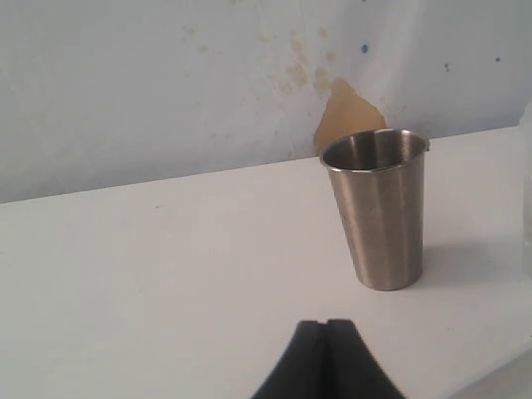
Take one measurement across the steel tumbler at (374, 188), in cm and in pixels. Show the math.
Real size ≈ 14.2 cm
Edges: (374, 130), (374, 289)
Size in the image = 289 - 130 = 159 px
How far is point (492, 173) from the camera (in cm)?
61.2
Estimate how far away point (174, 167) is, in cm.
81.7
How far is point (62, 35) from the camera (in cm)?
70.8
